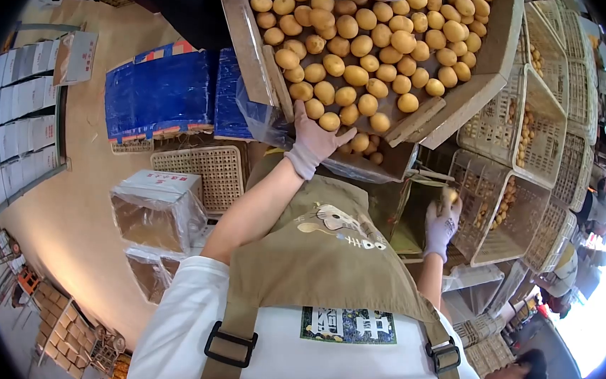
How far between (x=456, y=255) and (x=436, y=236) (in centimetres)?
58.0

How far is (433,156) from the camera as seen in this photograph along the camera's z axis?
0.882 m

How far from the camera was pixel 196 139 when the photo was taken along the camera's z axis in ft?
3.419

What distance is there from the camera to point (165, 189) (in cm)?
80.7

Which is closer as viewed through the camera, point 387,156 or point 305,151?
point 305,151

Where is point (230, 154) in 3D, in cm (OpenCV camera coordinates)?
(-34.7, -17.0, 101.5)

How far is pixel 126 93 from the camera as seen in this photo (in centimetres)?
72.5

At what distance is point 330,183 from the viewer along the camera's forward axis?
498 mm

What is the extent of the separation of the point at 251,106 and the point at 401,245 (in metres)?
0.724

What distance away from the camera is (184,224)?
2.620 ft

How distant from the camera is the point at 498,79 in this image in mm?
277

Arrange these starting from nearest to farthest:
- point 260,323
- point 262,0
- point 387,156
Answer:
1. point 260,323
2. point 262,0
3. point 387,156

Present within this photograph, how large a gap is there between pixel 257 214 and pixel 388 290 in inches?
8.46

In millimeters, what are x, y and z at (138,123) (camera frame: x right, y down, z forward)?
(-762, -307, 775)

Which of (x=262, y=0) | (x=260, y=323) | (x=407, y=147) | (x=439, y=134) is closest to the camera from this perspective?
(x=260, y=323)

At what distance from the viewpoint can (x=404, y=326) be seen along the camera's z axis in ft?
0.604

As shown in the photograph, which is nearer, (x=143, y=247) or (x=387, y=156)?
(x=387, y=156)

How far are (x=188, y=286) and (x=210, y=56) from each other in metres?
0.865

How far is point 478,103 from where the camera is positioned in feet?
1.038

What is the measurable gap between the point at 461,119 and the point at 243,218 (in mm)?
447

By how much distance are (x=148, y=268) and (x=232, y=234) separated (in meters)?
1.024

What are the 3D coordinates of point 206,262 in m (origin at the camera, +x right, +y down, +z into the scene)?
(-0.121, 0.091, 0.246)
